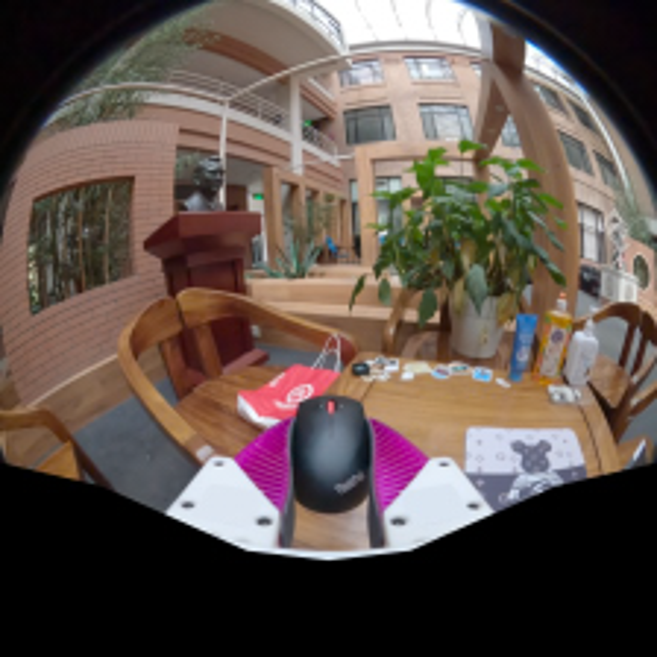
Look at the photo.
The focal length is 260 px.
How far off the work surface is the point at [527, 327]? About 13.3 cm
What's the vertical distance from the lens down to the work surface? About 30.1 cm
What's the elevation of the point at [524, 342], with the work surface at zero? About 9.7 cm
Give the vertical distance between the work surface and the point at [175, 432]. About 0.0 cm
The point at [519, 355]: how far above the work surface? About 6.5 cm
